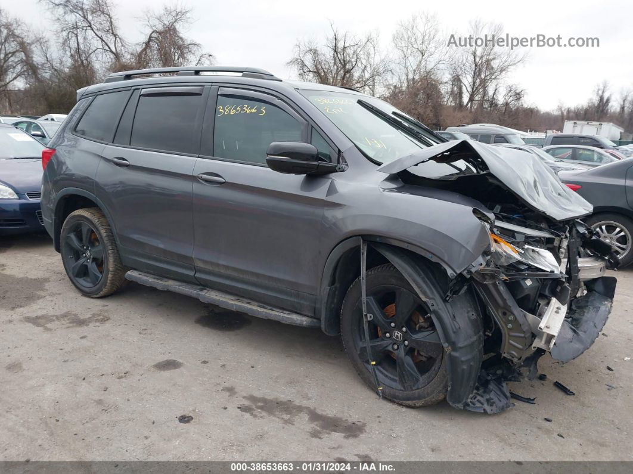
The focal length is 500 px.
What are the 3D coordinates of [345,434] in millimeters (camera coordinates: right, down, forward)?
(161, 1101, 2814)

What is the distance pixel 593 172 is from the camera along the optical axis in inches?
258

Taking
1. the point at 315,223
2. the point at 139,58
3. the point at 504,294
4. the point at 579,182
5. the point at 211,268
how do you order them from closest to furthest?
the point at 504,294 < the point at 315,223 < the point at 211,268 < the point at 579,182 < the point at 139,58

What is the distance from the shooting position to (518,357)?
279 cm

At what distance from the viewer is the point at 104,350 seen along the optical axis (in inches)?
149

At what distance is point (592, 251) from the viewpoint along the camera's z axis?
3473mm

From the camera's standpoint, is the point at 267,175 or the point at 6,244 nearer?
the point at 267,175

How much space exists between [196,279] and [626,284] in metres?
4.83

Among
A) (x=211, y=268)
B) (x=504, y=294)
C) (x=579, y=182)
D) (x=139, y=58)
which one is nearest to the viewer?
(x=504, y=294)

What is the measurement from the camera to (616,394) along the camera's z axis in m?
3.30

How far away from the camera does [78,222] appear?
475cm

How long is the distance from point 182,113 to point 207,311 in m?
1.78

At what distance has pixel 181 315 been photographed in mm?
4547

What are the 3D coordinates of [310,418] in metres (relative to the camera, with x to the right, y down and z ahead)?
(-0.03, 1.07, 2.97)

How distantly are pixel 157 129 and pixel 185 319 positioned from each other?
1653mm

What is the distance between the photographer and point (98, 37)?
111ft

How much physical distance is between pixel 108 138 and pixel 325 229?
2.50 metres

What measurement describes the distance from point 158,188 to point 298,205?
138 centimetres

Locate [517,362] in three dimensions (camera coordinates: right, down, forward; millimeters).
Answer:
(1131, 709, 2842)

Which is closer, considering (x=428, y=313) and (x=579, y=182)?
(x=428, y=313)

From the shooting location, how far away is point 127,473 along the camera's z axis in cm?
248

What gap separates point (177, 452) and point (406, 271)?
5.17 feet

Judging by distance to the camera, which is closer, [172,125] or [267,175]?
[267,175]
